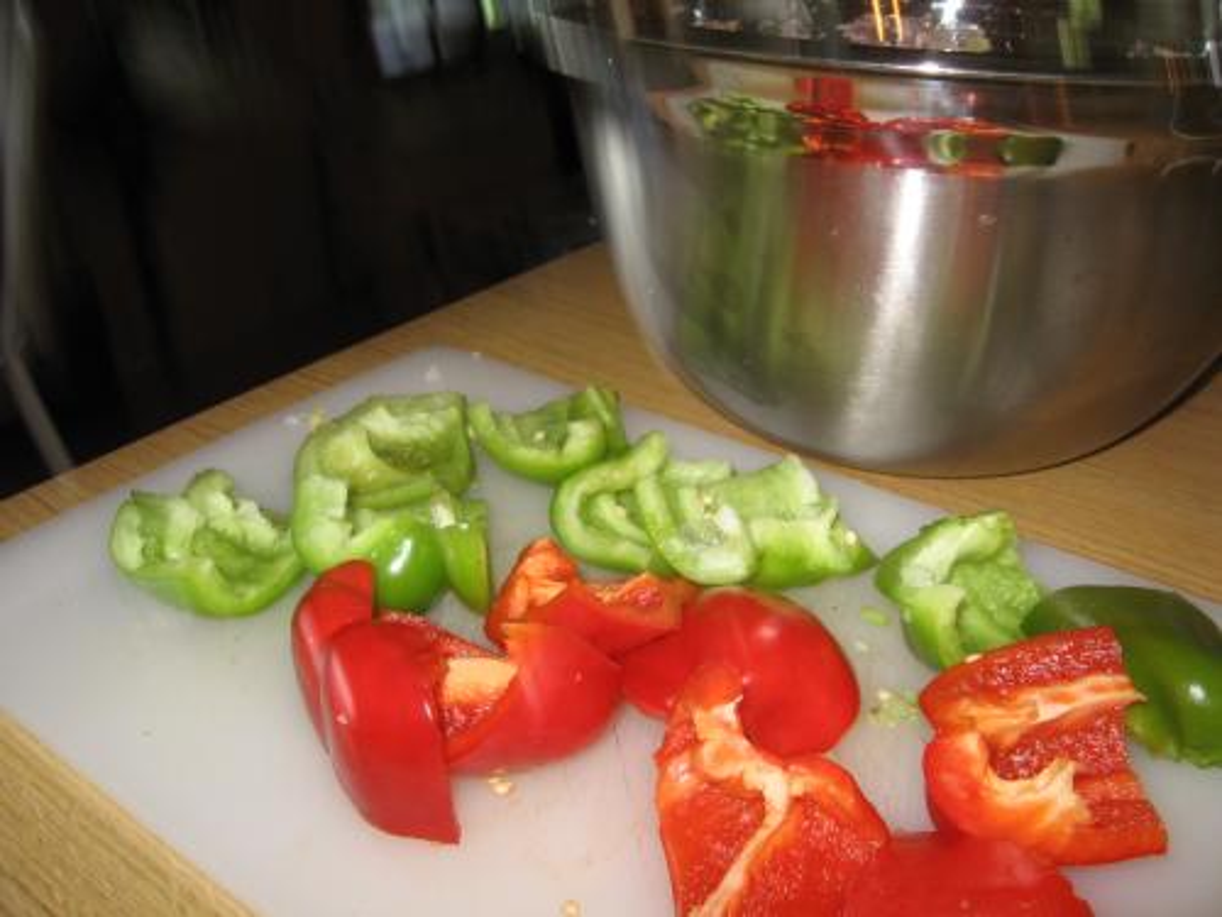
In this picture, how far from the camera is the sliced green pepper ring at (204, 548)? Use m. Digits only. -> 0.629
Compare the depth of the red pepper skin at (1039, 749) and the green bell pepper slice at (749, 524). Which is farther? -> green bell pepper slice
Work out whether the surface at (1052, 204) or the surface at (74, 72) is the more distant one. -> surface at (74, 72)
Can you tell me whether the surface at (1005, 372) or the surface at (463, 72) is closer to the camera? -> surface at (1005, 372)
